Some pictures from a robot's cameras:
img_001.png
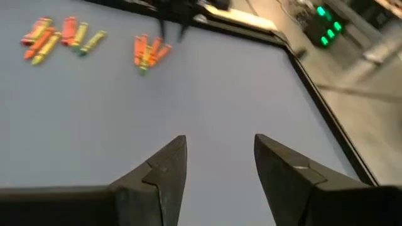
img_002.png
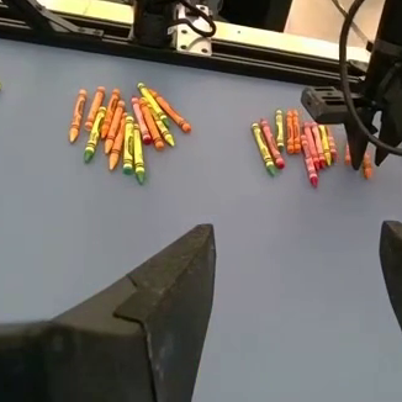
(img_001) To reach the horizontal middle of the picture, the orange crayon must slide right.
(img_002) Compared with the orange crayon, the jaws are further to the right in the image.
